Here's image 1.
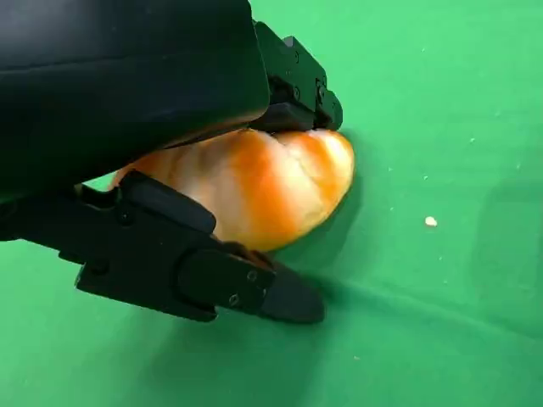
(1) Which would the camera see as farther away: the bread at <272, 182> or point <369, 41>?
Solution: point <369, 41>
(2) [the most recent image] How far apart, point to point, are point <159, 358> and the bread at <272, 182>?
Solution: 8.3 cm
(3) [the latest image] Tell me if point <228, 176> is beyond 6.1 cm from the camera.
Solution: yes
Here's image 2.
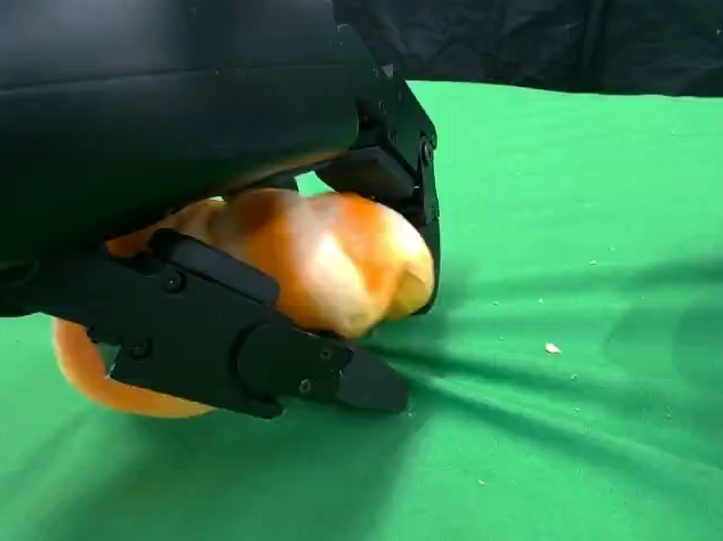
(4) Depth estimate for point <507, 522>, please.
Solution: 10.1 cm
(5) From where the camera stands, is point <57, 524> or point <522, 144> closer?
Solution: point <57, 524>
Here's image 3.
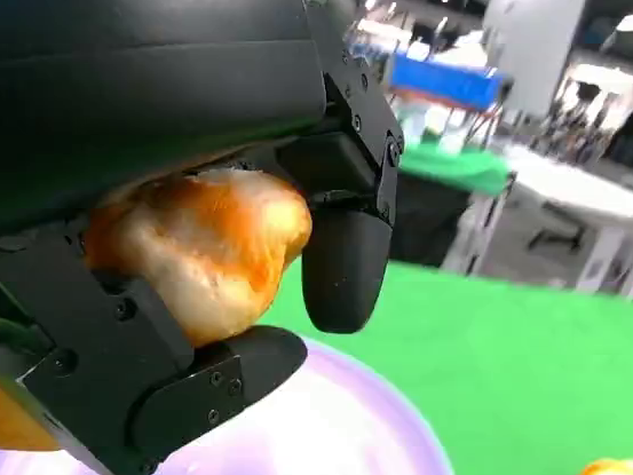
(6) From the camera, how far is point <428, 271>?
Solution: 50.0 cm
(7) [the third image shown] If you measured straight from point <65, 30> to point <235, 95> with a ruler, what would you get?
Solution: 2.4 cm
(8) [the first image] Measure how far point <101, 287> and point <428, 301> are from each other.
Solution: 9.8 cm
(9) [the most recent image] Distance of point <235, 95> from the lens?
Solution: 7.2 cm
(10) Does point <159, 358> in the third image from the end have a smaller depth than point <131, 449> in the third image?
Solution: no
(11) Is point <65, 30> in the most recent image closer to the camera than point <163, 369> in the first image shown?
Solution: yes
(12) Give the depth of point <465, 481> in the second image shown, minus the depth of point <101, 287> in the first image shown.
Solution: 3.3 cm
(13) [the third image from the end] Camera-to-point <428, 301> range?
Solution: 11.1 cm
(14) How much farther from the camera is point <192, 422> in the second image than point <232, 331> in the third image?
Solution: 3.9 cm
